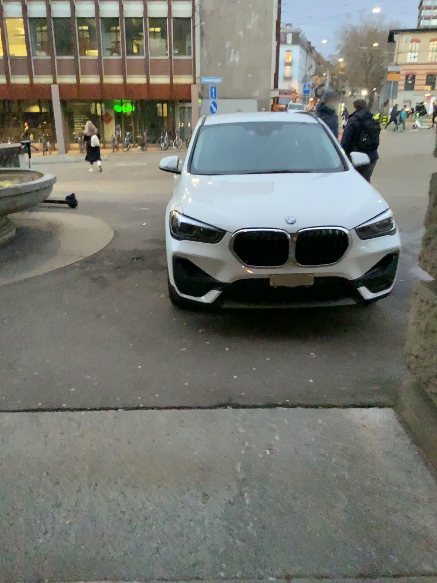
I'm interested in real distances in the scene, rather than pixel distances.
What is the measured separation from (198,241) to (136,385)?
45.8 inches

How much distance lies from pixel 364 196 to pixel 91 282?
2.61 metres

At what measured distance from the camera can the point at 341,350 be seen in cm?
328

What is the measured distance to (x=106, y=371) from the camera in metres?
3.01

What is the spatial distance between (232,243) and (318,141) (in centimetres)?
191

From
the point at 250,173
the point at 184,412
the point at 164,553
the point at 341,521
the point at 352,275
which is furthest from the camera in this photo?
the point at 250,173

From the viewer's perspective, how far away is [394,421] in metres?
2.46

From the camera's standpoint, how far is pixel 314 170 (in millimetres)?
4359

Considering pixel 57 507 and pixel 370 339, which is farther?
pixel 370 339

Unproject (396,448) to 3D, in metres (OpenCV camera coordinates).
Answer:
(0.83, 0.76, 2.26)

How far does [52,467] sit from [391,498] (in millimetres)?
1450

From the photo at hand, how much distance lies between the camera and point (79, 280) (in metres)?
4.73

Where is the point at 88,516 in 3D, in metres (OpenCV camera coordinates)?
(-0.50, 0.89, 1.87)

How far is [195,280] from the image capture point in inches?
140

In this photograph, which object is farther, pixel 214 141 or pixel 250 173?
pixel 214 141

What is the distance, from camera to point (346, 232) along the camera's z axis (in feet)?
11.1

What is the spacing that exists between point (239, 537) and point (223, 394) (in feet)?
3.38

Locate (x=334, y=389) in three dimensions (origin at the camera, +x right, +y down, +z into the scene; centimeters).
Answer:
(67, 60, 280)

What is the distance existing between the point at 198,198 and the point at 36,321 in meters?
1.58

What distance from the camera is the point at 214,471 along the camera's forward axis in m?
2.13

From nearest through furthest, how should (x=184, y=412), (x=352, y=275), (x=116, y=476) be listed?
(x=116, y=476), (x=184, y=412), (x=352, y=275)

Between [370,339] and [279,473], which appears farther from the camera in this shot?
[370,339]

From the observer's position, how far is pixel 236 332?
3562mm
